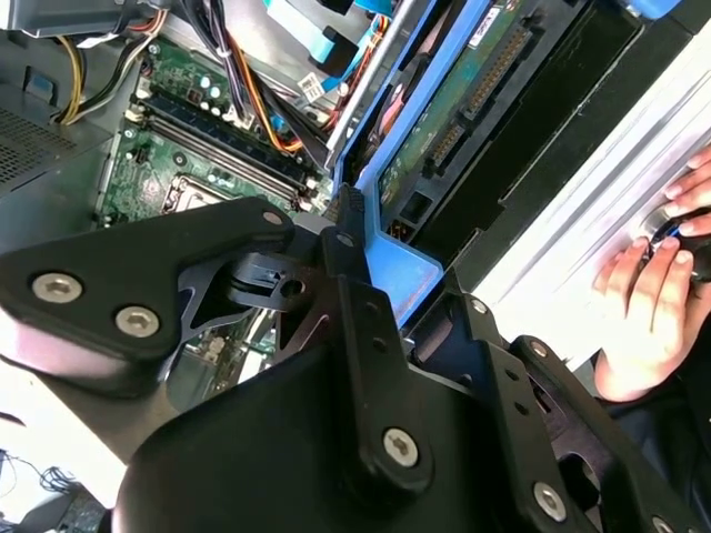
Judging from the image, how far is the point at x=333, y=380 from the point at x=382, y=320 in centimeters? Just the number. 1.7
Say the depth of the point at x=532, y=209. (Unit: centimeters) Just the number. 21.1
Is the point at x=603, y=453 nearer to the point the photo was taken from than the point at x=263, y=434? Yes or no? No
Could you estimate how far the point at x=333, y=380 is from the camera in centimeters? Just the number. 7.6
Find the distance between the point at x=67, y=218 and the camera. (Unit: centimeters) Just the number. 36.0
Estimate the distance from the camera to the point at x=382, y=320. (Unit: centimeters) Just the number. 8.8
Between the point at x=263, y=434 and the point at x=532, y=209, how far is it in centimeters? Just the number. 18.5
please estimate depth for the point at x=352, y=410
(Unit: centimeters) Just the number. 6.6
